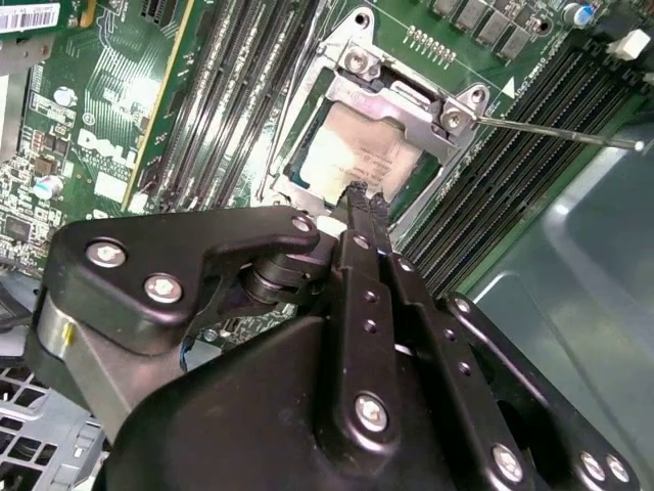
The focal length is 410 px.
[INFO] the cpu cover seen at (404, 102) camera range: 156 millimeters
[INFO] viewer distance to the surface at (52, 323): 72 millimeters
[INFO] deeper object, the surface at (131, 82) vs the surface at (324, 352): the surface at (131, 82)
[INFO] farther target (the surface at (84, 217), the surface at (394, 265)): the surface at (84, 217)
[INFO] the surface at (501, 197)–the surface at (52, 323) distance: 178 millimeters
